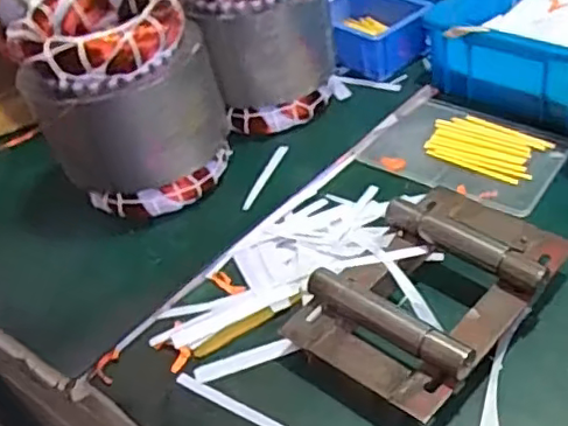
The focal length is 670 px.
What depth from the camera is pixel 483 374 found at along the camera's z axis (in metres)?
0.45

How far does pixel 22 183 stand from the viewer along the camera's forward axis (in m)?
0.71

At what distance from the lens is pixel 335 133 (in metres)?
0.71

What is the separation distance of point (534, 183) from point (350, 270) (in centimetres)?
20.6

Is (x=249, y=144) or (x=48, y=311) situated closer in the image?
(x=48, y=311)

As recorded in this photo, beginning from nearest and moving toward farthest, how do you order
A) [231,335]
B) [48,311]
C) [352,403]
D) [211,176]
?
[352,403]
[231,335]
[48,311]
[211,176]

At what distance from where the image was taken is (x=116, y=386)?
521 mm

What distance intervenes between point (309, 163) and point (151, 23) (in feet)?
0.63

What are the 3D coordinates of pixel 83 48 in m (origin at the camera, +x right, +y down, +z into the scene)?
(-0.143, -0.118, 0.544)

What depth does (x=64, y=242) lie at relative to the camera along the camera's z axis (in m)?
0.65

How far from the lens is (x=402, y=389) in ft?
1.40

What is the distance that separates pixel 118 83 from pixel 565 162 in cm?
39.7

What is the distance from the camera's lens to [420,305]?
1.631 ft

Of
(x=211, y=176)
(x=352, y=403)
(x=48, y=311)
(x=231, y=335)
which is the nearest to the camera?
(x=352, y=403)

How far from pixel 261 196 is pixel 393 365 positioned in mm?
243

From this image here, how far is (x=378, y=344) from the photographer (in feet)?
1.52

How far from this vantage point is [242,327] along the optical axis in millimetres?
529

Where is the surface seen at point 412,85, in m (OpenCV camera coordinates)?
(0.143, -0.136, 0.736)

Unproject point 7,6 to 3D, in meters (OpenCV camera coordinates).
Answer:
(-0.260, -0.195, 0.730)

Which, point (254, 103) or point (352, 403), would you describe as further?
point (254, 103)

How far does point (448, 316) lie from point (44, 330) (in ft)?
1.07

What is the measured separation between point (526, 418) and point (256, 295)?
0.23m

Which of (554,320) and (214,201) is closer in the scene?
(554,320)
